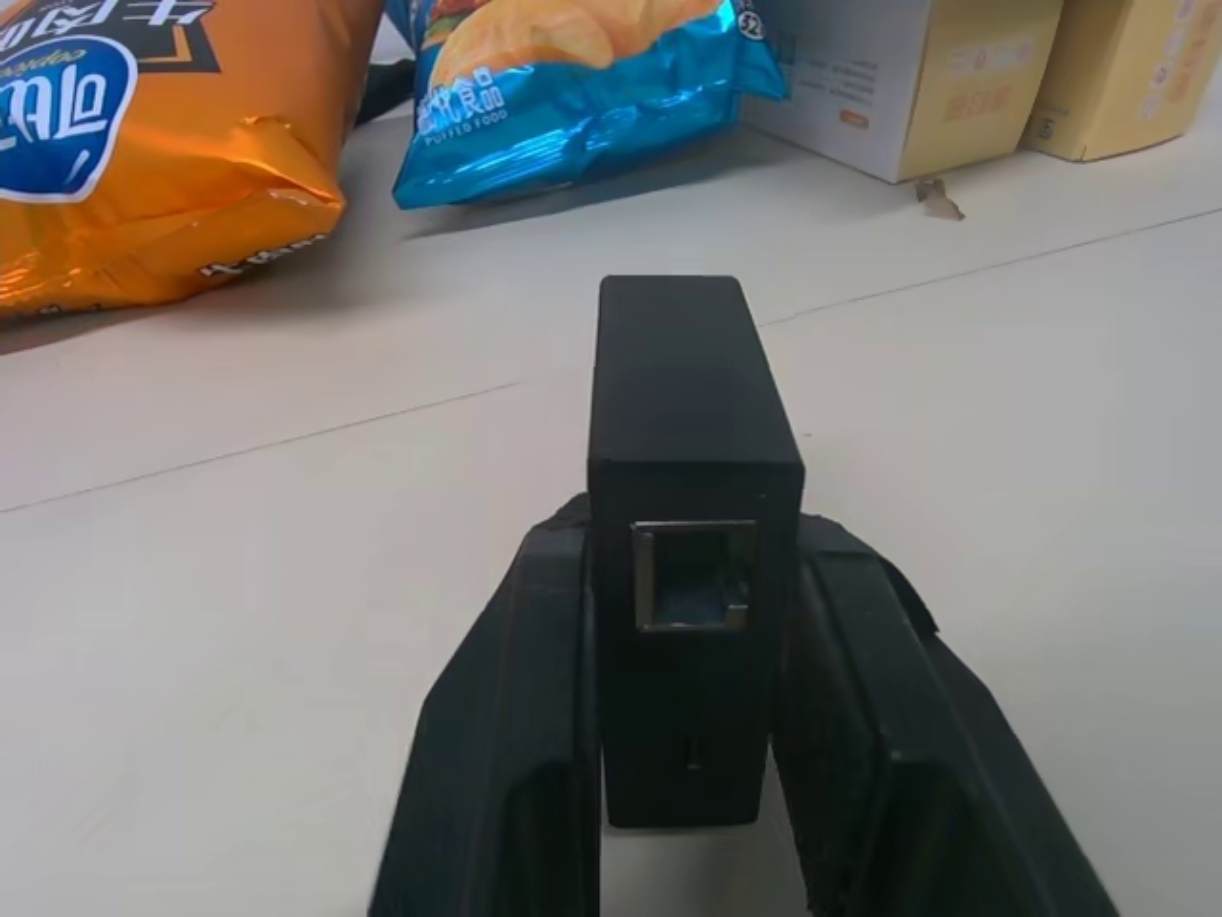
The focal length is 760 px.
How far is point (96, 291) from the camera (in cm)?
21.7
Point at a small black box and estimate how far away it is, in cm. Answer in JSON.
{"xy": [697, 472], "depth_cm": 6.9}
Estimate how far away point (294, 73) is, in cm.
22.2
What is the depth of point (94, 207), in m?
0.196
